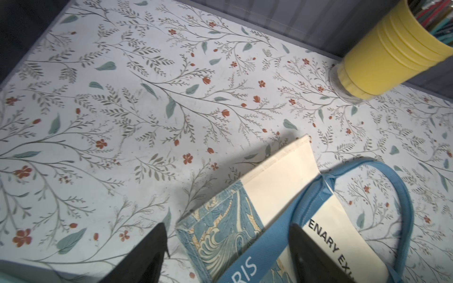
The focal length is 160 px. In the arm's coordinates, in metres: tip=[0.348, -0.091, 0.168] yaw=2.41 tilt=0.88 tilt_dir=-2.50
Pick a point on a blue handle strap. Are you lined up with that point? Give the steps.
Blue handle strap: at (267, 245)
Spot straight below the gripper: (205, 219)
Error right in the picture ≈ 0.087 m
Error up in the picture ≈ -0.031 m
Picture right, in the arm's axes = (cos(yaw), sin(yaw)) = (cos(2.41), sin(2.41)) = (-0.744, 0.668)
Picture up, in the arm's axes = (-sin(yaw), cos(yaw)) = (-0.668, -0.744)
Move = error right · picture right + error up · picture up = 0.087 · (-0.744, 0.668) + (-0.031) · (-0.668, -0.744) = (-0.044, 0.081) m
Target = tip + move = (0.348, -0.091) + (-0.044, 0.081) = (0.304, -0.010) m
Distance to move = √((-0.044)² + 0.081²) = 0.092 m
Lined up (within 0.02 m)? 0.092 ≥ 0.02, so no
